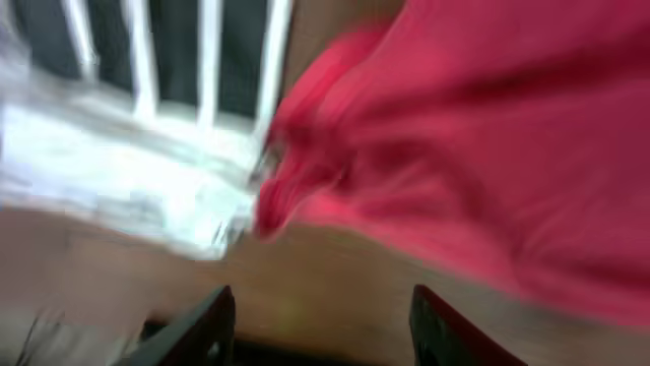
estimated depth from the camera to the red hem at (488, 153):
18.1 centimetres
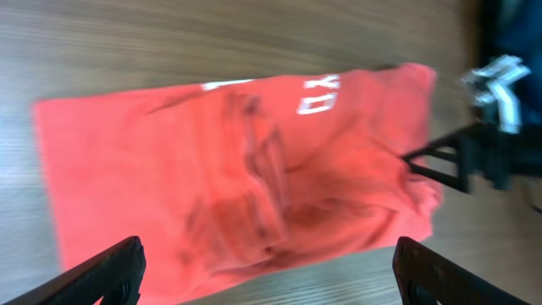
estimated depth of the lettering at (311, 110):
31.2 centimetres
